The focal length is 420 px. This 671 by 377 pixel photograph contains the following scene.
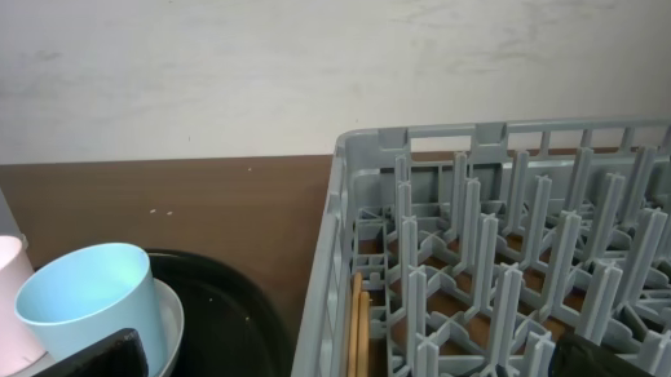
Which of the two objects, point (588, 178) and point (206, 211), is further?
point (206, 211)

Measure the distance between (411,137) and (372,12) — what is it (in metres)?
0.210

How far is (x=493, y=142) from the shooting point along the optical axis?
416mm

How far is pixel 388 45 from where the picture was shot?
1.830 ft

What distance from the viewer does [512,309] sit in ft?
0.787

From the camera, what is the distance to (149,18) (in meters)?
0.580

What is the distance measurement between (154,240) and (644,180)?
50.1 centimetres

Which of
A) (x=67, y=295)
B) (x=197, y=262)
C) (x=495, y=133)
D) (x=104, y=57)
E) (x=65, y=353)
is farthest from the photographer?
(x=104, y=57)

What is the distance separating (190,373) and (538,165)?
1.218ft

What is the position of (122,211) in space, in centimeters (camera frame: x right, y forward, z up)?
(-27.3, 53.9, -2.9)

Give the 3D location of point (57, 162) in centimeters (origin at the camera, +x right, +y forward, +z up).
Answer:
(-46.9, 71.1, 4.4)

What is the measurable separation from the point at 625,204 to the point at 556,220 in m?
0.064

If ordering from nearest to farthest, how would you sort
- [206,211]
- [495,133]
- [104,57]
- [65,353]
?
[65,353] < [495,133] < [206,211] < [104,57]

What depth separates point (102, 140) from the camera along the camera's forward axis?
2.229ft

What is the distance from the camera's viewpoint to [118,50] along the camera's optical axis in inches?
23.91

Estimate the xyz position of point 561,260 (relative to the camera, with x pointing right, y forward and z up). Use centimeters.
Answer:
(15.7, 28.6, -5.0)

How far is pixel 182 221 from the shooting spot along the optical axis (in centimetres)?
50.1

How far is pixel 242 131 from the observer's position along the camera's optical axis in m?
0.642

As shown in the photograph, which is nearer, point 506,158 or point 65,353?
point 65,353

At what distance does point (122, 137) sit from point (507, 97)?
23.02 inches

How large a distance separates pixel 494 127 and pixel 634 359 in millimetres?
231

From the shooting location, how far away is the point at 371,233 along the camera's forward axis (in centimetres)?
42.4
